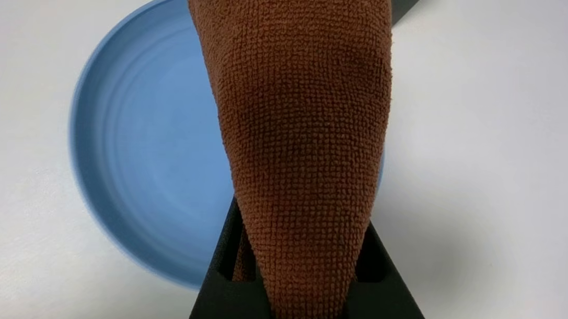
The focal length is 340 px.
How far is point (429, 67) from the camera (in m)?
0.301
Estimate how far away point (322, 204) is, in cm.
6.9
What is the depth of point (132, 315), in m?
0.217
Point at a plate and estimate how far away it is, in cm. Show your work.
Position in the image: (143, 156)
Endpoints: (119, 22), (175, 281)
Size in pixels = √((175 − 119)² + (281 − 22)²) = 265 px
Physical size ≈ 16.2 cm
Depth = focal length × physical size ÷ size in pixels = 340 × 16.2 ÷ 265 = 20.8 cm
